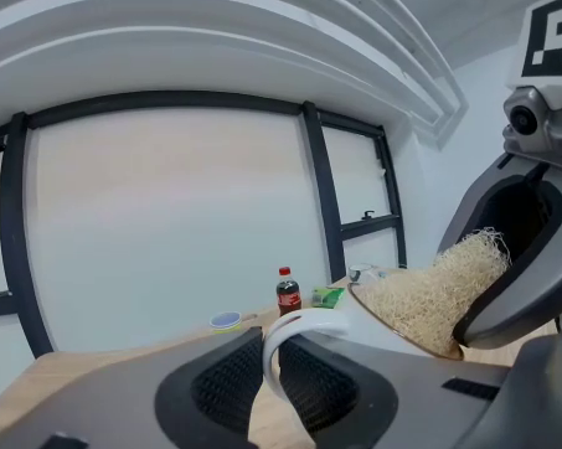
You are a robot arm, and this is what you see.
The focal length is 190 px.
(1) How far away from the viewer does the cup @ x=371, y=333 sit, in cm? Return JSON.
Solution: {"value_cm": 8.8}
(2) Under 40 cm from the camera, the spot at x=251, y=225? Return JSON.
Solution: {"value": false}
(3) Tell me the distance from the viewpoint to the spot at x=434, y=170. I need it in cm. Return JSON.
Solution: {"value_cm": 145.3}
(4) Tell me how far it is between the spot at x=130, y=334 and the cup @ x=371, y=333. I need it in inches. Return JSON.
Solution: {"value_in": 39.6}
